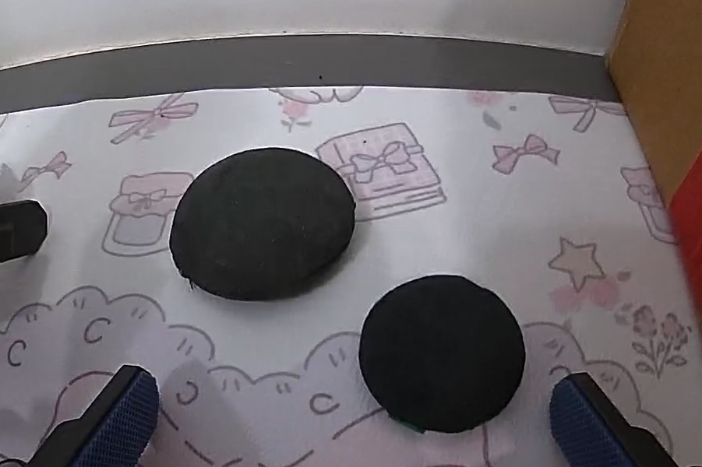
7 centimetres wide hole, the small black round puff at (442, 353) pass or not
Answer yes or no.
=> yes
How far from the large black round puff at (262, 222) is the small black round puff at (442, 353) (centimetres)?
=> 6.0 centimetres
